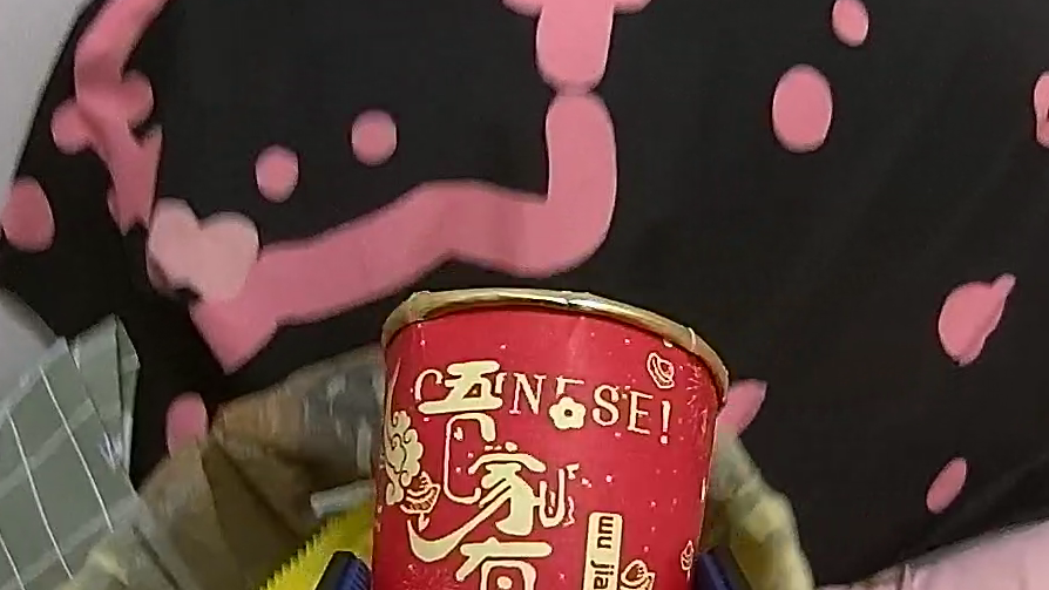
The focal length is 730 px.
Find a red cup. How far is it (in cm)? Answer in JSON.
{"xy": [546, 436], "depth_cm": 10.3}
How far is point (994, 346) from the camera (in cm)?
46.2
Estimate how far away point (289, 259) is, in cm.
29.4
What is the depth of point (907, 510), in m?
0.492
